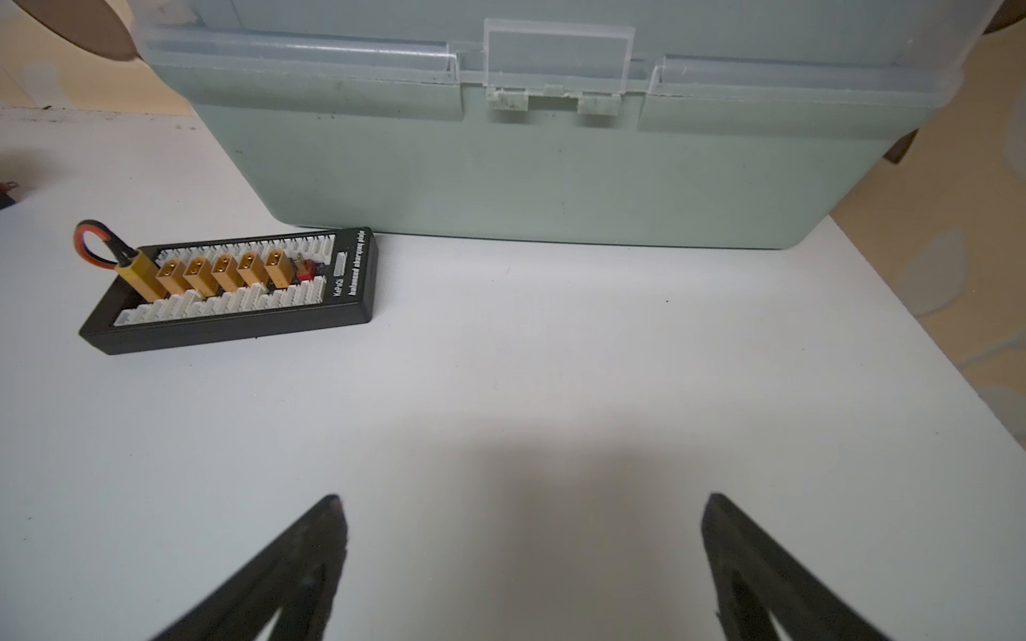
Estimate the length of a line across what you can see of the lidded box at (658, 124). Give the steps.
Real span ≈ 37.5 cm
Endpoints: (205, 124), (922, 124)
Apparent span = 922 − 205 = 717 px
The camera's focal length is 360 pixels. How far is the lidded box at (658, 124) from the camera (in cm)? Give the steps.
Depth = focal length × real span / apparent span = 360 × 37.5 / 717 = 18.8 cm
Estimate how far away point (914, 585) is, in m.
0.151
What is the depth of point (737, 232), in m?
0.247
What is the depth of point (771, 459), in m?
0.181
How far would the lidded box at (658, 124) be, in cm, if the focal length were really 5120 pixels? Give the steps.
Depth = focal length × real span / apparent span = 5120 × 37.5 / 717 = 267.8 cm
